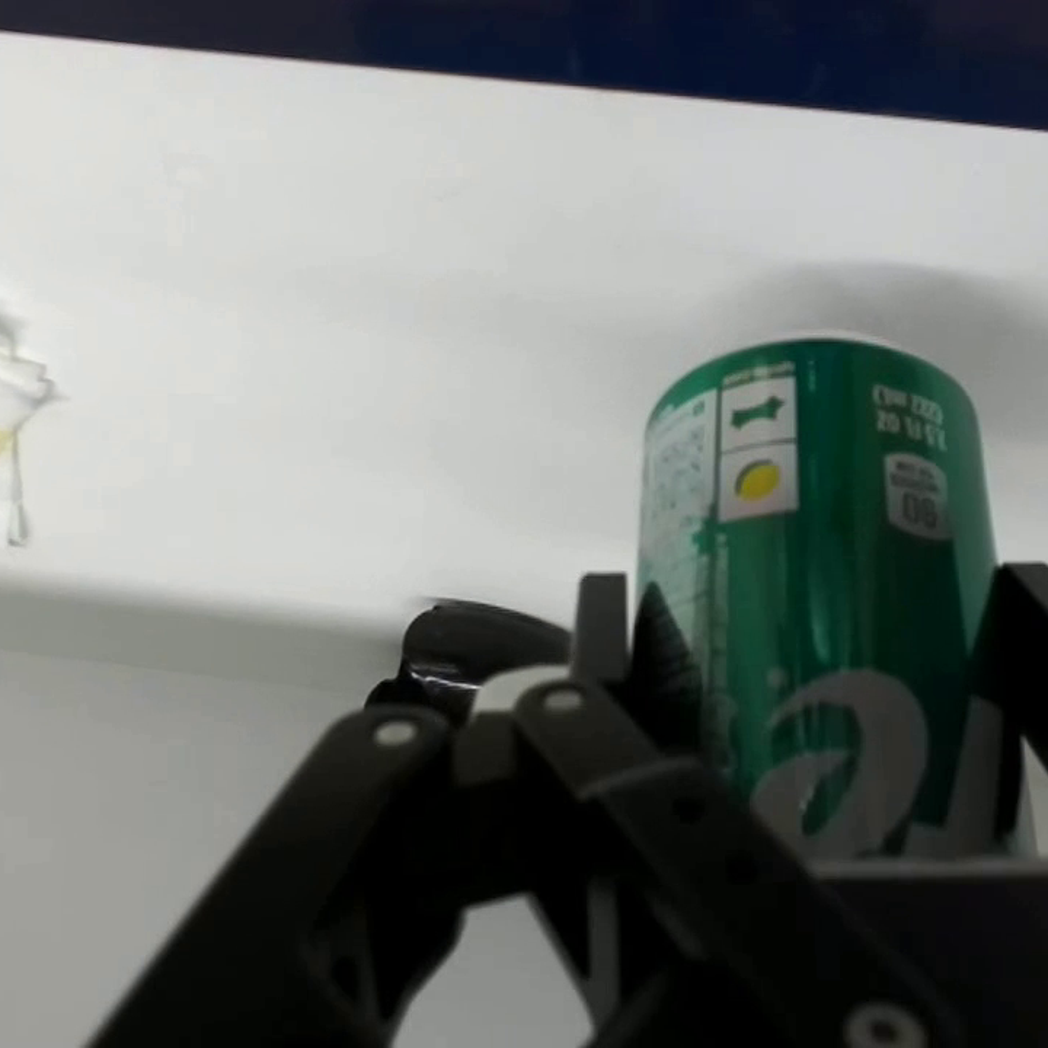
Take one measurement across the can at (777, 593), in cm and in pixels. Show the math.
Actual size ≈ 4.9 cm
Edges: (637, 587), (985, 604)
Size in pixels = √((985 - 637)² + (604 - 587)²) = 348 px
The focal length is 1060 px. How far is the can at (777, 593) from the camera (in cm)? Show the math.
Depth = focal length × actual size / size in pixels = 1060 × 4.9 / 348 = 14.9 cm
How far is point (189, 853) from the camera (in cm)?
42.5
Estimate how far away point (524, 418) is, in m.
0.266
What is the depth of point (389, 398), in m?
0.266
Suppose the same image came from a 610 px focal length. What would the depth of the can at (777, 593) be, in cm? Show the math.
Depth = focal length × actual size / size in pixels = 610 × 4.9 / 348 = 8.6 cm
